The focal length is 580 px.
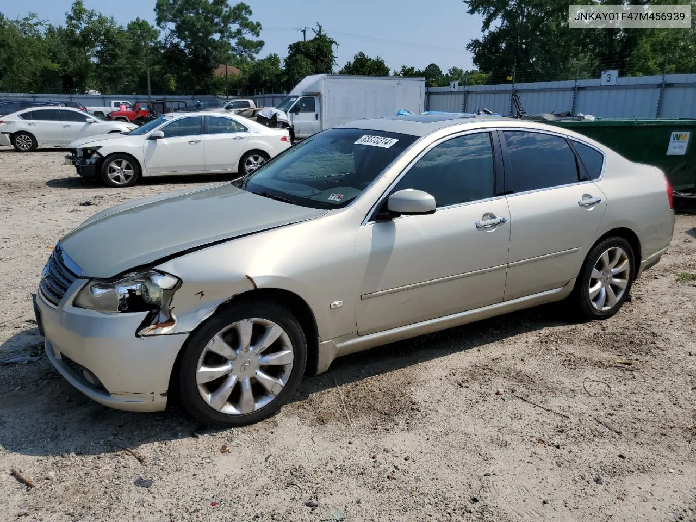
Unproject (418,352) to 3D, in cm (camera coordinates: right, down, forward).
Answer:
(52, 67, 429)

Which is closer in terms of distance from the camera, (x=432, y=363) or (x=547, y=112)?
(x=432, y=363)

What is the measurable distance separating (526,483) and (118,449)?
2074 millimetres

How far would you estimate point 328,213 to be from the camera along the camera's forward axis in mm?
3479

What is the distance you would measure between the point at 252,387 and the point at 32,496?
1162mm

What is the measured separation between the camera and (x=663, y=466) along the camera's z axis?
3.00 metres

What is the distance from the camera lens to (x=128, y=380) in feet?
9.57

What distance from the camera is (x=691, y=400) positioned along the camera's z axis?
3.65m

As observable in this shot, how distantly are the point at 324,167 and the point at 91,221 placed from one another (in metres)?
1.64

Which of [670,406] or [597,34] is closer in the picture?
[670,406]

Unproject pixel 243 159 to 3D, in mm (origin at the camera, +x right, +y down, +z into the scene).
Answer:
(-2234, -2165, 12461)

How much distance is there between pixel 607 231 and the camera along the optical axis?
4.60m

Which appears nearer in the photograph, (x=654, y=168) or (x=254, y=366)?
(x=254, y=366)

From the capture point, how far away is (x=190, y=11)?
214 feet

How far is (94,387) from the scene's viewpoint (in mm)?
3029

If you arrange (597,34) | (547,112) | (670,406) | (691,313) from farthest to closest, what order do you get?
(597,34)
(547,112)
(691,313)
(670,406)

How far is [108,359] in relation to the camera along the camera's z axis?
2.87 m

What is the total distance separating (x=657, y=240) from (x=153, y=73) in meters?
69.5

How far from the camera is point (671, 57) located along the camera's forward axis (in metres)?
45.9

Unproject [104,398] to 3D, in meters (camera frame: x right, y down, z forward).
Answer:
(-1.23, 0.70, 2.96)

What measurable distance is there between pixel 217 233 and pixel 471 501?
189 centimetres

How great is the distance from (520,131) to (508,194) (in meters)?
0.58

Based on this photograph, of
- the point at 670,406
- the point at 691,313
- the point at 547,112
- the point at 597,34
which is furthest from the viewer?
the point at 597,34
